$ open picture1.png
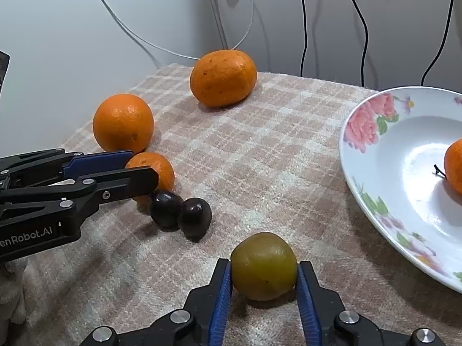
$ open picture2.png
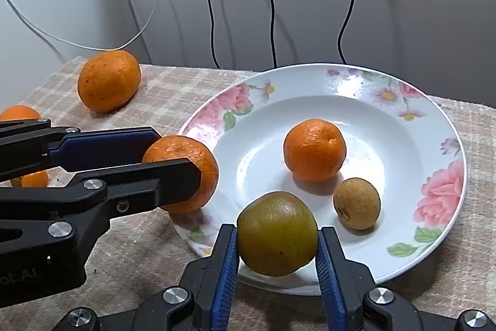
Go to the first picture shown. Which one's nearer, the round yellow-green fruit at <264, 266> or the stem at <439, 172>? The round yellow-green fruit
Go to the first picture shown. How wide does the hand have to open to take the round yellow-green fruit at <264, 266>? 3.0 centimetres
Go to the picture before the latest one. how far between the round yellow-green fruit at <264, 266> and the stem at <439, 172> 13.4 centimetres
